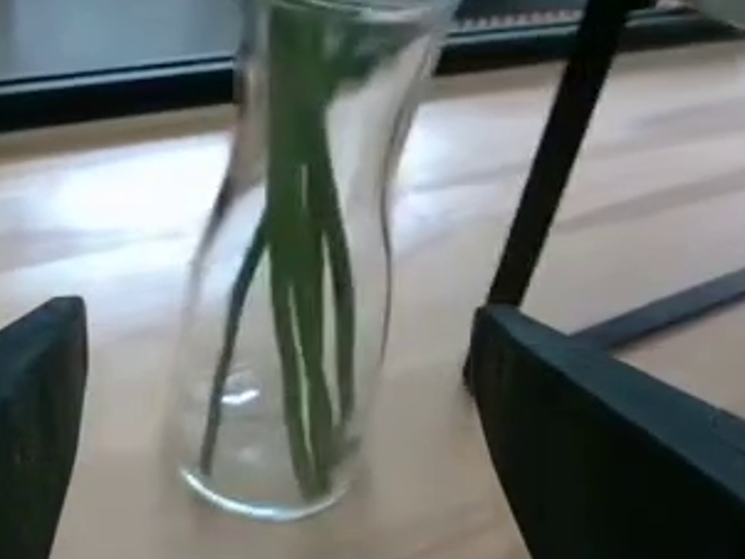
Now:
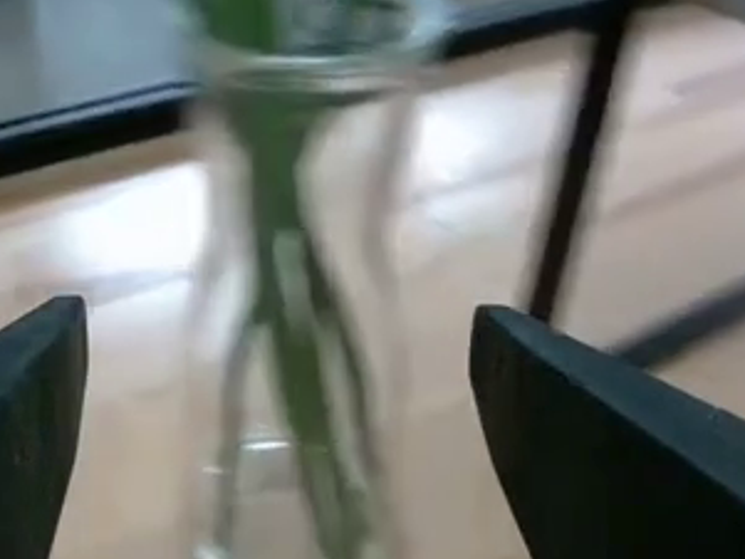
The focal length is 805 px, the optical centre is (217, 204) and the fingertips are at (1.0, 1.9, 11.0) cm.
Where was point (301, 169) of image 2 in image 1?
[325, 100]
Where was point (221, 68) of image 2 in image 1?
out of view
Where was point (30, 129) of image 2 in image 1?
[22, 90]
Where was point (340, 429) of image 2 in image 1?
[328, 371]
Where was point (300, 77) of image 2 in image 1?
[342, 4]
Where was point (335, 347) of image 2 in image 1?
[331, 294]
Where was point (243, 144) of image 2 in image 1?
[275, 66]
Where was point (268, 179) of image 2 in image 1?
[293, 105]
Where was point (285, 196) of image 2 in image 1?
[308, 123]
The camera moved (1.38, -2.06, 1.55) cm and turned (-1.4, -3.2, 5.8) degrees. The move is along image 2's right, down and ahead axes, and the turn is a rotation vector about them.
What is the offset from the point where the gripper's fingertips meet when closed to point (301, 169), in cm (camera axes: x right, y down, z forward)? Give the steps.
In image 1: (325, 100)
Lens distortion: small
With the camera's turn undone = (325, 100) rotated by (1.4, 3.2, -5.8) degrees = (359, 66)
Shift in y = 66 − 169 = -103 px
Pixels from centre = 66 − 204 = -138 px
Depth = (focal length × move down − pixels from centre × move ahead) / shift = (805 × (-2.06) − (-138) × 1.55) / (-103) = (-1658.3 − (-213.9)) / (-103) = -1444.4 / (-103) = 14.0 cm
Right of the camera = (x − centre x) × depth / focal length = (301 − 217) × 14.0 / 805 = 1.5 cm
Down from the camera = (y − centre y) × depth / focal length = (169 − 204) × 14.0 / 805 = -0.6 cm
From the fingertips = (right, down, depth) − fingertips = (1.5, -0.6, 14.0) − (1.0, 1.9, 11.0) = (0.5, -2.5, 3.0) cm
Would the fingertips close on that exact spot? no
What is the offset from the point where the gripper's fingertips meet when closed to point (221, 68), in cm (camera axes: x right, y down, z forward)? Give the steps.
In image 1: out of view, so can't triangulate
Estimated depth ≈ 13.1 cm
Right of the camera = (x − centre x) × depth / focal length = (221 − 217) × 13.1 / 805 = 0.1 cm
Down from the camera = (y − centre y) × depth / focal length = (68 − 204) × 13.1 / 805 = -2.2 cm
From the fingertips = (right, down, depth) − fingertips = (0.1, -2.2, 13.1) − (1.0, 1.9, 11.0) = (-0.9, -4.1, 2.1) cm
Would the fingertips close on that exact spot? no
